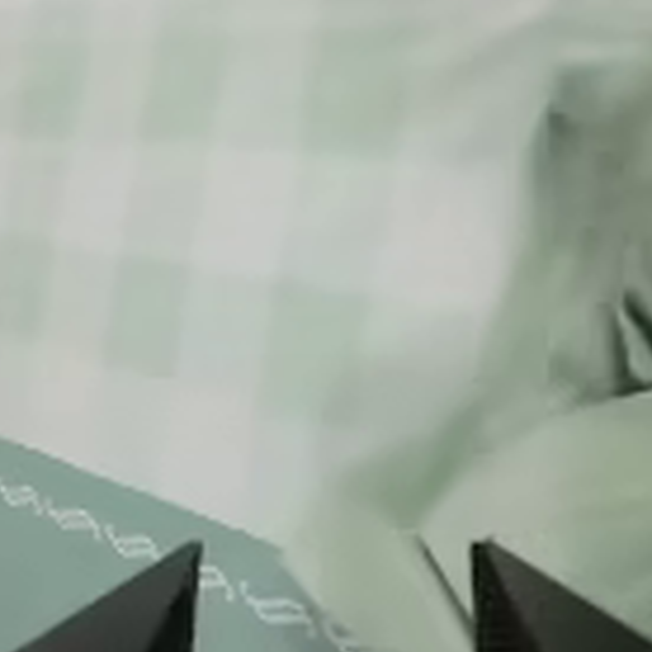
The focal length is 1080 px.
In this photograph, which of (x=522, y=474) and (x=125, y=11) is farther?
(x=125, y=11)

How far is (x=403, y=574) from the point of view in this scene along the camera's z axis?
283mm

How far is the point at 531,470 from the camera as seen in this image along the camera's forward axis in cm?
26.0

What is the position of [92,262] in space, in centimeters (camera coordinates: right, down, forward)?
(-8.5, -2.3, 39.2)

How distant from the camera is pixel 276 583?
31.4cm

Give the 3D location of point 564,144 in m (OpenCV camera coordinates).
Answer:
(0.058, -0.044, 0.265)

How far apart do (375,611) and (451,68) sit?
0.146m

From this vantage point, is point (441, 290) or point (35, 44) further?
point (35, 44)

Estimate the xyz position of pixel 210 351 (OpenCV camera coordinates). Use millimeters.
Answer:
(-37, 8, 345)

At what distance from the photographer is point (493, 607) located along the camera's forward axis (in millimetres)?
176

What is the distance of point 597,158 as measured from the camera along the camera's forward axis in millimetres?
259

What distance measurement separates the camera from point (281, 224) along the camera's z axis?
0.328 meters

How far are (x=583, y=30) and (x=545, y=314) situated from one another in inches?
2.71

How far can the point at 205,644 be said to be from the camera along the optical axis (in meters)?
0.331

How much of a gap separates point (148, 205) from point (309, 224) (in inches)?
3.08

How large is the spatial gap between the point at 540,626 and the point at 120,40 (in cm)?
29.8

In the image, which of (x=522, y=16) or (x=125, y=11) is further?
(x=125, y=11)

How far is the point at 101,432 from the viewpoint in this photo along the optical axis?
0.380 metres

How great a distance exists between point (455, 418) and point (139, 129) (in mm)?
169

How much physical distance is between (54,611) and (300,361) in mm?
143

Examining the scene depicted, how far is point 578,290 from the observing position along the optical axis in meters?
0.260
